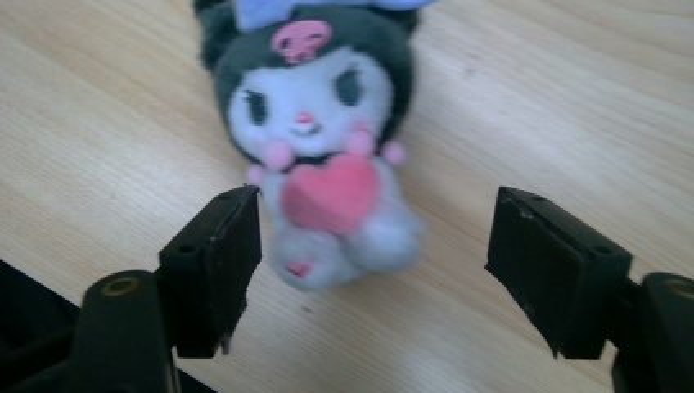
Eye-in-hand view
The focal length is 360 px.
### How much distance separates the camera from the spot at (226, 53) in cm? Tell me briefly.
Roughly 12.4 cm from the viewpoint.

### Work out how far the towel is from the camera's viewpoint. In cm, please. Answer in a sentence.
I can't spot any towel.

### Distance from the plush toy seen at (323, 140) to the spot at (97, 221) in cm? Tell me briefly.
12.1 cm or so.

